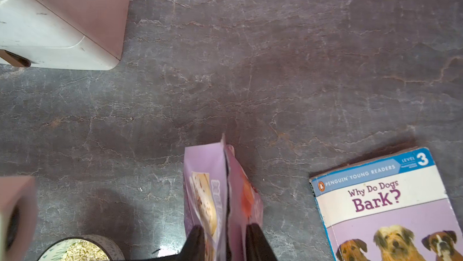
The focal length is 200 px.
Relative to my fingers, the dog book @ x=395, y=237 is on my right.
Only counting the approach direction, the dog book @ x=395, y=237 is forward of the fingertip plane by 107 mm.
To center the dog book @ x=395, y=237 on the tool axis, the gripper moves 225 mm right and 151 mm down.
